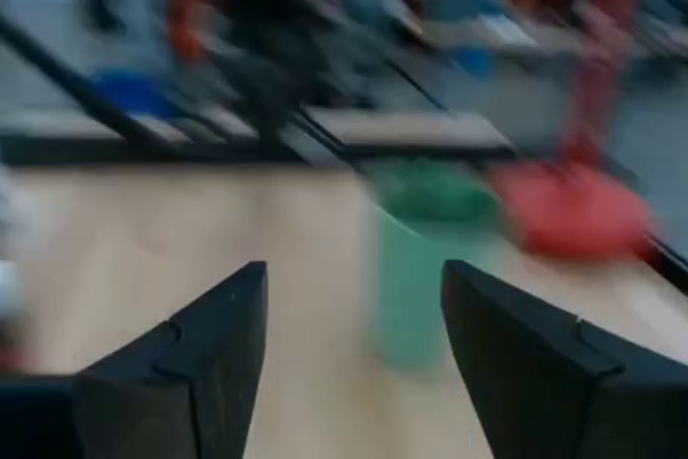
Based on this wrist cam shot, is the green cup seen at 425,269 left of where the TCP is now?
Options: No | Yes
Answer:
No
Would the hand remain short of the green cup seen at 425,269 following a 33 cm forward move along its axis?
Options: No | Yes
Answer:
No
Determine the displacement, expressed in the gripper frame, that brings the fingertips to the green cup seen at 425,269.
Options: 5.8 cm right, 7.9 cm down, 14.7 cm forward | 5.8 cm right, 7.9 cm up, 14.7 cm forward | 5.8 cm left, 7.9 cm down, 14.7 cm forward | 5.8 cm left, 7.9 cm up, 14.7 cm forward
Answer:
5.8 cm right, 7.9 cm down, 14.7 cm forward
